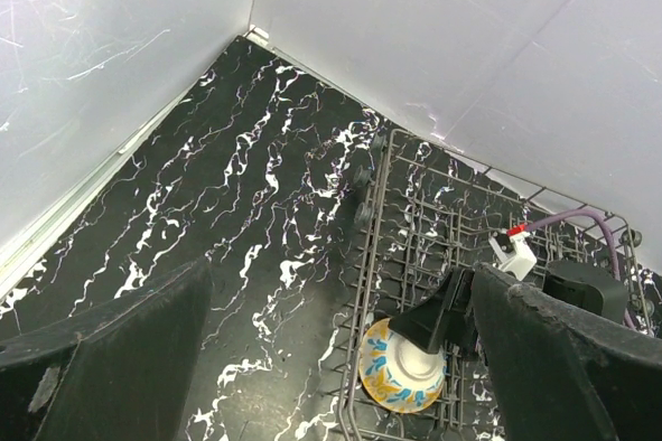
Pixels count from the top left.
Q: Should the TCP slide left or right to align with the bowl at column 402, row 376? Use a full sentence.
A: Aligning the TCP with the bowl at column 402, row 376 requires a shift to the right.
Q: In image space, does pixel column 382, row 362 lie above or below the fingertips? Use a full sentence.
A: In the photo, pixel column 382, row 362 is below the fingertips.
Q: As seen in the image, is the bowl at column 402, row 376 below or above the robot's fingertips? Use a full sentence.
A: The bowl at column 402, row 376 appears below the robot's fingertips in the image.
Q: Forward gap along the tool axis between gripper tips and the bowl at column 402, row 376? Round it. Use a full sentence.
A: Depth-wise, along the approach, the bowl at column 402, row 376 lies in front of the fingers by 11 cm.
